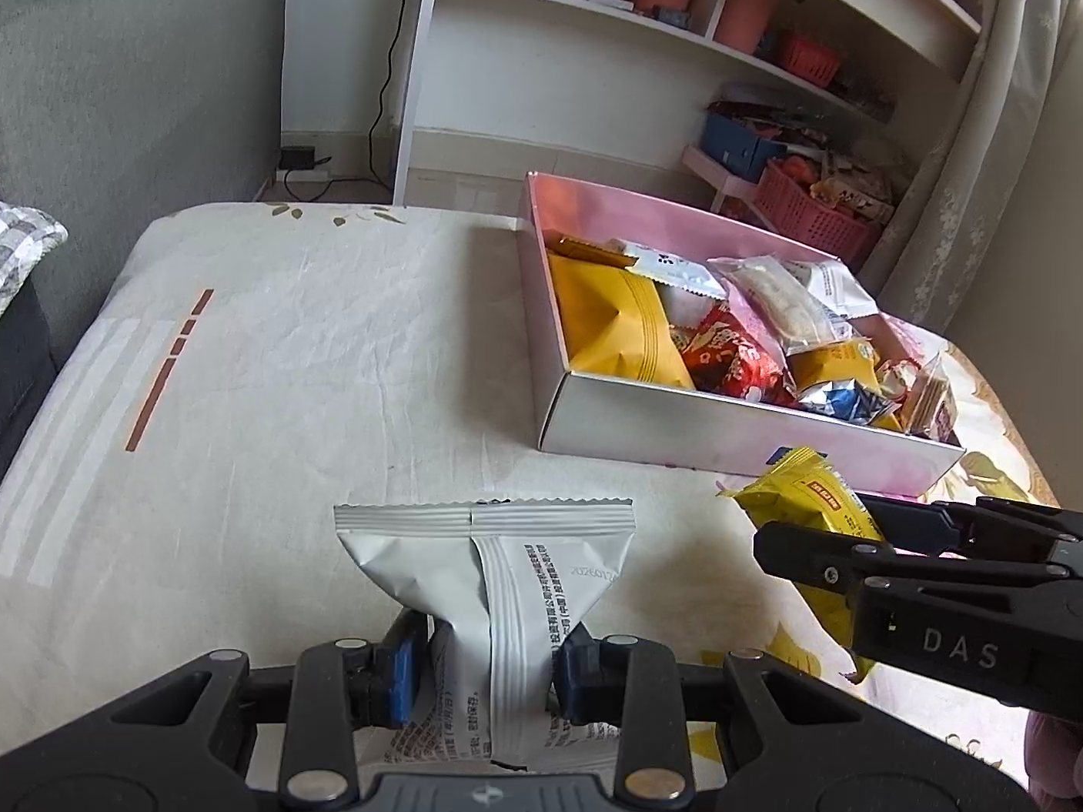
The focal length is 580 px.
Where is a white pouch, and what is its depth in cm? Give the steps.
Pixel: (504, 578)
Endpoints: (484, 504), (491, 757)
Size in the image = √((491 − 484)² + (757 − 504)²) = 253 px
Actual size ≈ 6.0 cm
Distance from the camera = focal length × actual size ÷ size in the image = 580 × 6.0 ÷ 253 = 13.8 cm
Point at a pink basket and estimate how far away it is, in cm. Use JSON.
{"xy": [782, 199], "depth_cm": 86.9}
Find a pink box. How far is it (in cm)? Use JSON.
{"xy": [586, 415], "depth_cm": 22.5}
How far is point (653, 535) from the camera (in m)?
0.229
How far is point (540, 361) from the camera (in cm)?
25.0
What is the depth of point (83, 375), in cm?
22.2
